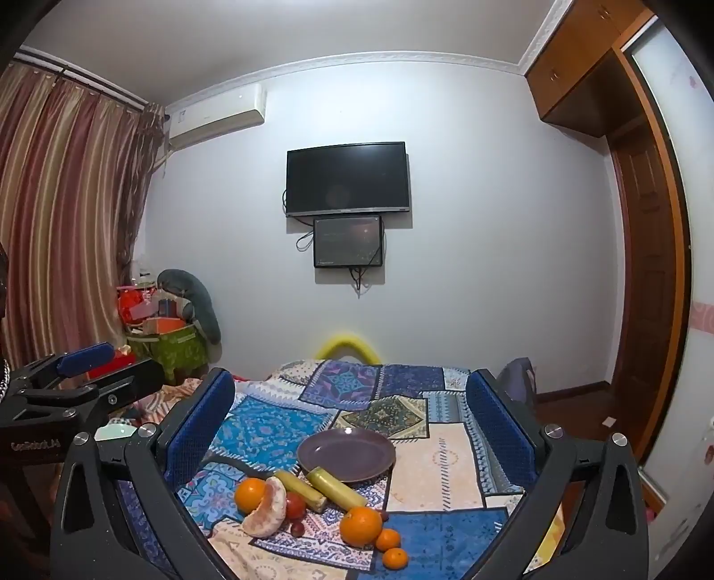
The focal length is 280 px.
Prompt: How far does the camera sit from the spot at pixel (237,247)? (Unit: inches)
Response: Roughly 67.5 in from the viewpoint.

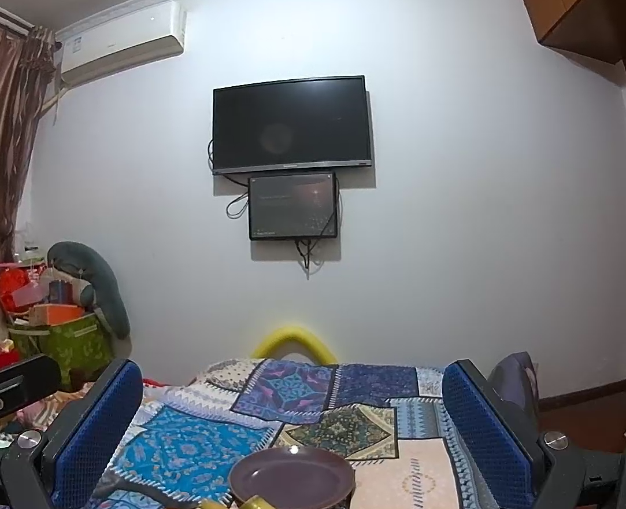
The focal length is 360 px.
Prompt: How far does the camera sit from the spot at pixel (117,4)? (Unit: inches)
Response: Roughly 64.3 in from the viewpoint.

